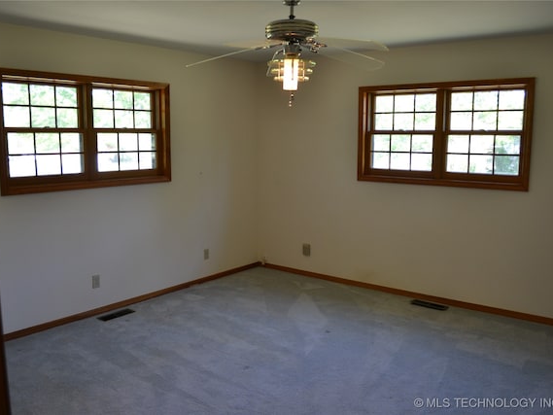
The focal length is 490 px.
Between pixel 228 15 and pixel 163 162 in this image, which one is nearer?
pixel 228 15

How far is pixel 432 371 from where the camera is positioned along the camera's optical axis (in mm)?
3434

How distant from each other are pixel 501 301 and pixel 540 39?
7.68ft

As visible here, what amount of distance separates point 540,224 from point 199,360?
123 inches

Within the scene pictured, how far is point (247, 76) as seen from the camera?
5.86m

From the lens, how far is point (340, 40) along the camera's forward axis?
8.65 ft

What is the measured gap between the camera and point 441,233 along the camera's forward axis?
190 inches

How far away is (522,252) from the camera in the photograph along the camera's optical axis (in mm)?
4390

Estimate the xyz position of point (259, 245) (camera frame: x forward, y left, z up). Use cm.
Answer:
(626, 22, -49)

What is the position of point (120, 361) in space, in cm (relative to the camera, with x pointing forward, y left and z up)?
(359, 115, -113)

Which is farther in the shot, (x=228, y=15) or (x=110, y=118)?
(x=110, y=118)

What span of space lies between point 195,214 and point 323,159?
1.56 meters

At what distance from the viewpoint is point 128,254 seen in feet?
15.8

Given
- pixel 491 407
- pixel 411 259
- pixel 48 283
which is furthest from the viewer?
pixel 411 259

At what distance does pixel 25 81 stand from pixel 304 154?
2.94 metres

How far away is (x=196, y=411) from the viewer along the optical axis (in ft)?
9.63

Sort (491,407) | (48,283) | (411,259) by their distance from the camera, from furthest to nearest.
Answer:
(411,259) → (48,283) → (491,407)

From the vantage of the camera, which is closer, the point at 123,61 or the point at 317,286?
the point at 123,61

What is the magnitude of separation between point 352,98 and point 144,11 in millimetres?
2535

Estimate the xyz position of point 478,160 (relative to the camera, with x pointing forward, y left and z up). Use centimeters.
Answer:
(463, -192, 44)

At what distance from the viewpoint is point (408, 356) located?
367 centimetres

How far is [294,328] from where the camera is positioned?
4.21m

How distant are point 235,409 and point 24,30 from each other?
129 inches
